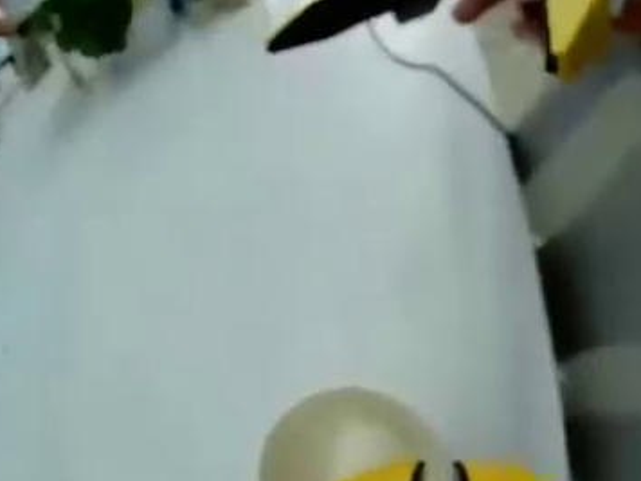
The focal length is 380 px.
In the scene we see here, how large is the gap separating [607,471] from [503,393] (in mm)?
96

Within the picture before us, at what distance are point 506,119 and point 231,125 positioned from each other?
11.48 inches

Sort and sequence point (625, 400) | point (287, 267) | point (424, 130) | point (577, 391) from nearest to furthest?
point (625, 400)
point (577, 391)
point (287, 267)
point (424, 130)

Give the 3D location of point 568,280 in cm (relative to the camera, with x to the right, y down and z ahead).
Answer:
(19.0, 2.7, 25.1)

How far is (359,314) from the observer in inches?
10.43

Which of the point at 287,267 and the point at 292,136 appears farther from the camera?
the point at 292,136

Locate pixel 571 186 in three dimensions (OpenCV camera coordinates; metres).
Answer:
(0.208, -0.053, 0.274)

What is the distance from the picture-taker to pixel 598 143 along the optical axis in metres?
0.249

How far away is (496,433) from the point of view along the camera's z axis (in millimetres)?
200

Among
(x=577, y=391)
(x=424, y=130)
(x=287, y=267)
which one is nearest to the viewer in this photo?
(x=577, y=391)

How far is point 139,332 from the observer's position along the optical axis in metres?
0.306

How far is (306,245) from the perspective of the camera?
1.001ft

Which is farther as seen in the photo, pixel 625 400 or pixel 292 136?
pixel 292 136

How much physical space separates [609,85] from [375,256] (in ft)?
0.791

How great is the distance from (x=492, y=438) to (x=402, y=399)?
0.064 metres

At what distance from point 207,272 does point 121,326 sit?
10.2cm

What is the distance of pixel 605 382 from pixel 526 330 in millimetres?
71

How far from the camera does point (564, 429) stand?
197 millimetres

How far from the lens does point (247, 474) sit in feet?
0.739

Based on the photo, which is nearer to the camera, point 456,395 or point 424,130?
point 456,395

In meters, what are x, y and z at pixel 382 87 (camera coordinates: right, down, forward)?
(0.058, -0.168, 0.393)

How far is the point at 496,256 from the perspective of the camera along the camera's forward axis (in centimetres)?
26.1

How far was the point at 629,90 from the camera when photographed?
0.694ft
